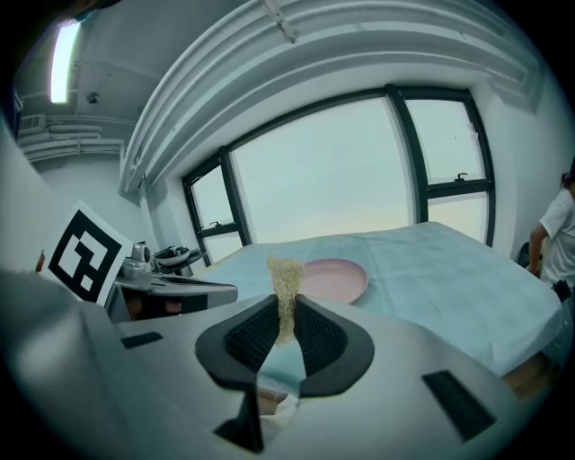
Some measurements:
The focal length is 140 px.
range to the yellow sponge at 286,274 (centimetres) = 10.7
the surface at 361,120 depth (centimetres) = 84.7
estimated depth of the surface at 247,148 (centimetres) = 127.5
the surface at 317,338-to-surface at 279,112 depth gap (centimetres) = 88.6
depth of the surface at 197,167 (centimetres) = 150.3
